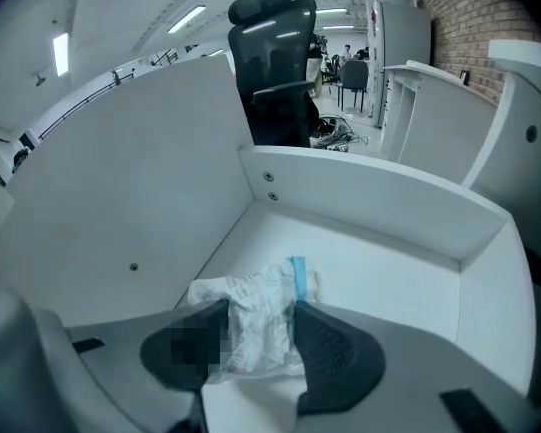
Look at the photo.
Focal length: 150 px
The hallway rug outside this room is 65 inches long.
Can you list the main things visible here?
Gripper fingers, crumpled white item, white compartment, chairs, brick wall
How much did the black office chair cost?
Can't tell from the photo
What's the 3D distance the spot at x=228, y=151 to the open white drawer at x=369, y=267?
Roughly 18.5cm.
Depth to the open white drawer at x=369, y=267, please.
Roughly 13.2cm.
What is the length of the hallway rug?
65 inches
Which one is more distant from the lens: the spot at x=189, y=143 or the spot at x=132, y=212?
The spot at x=189, y=143.
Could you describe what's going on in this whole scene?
A gripper with two dark fingers is at a crumpled white item with a blue strip, inside a white open compartment. Behind it is a bright indoor room with a black office chair, white furniture and a brick wall. Ceiling lights shine overhead, and there seem to be people far in the background.
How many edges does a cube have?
A cube has twelve edges.
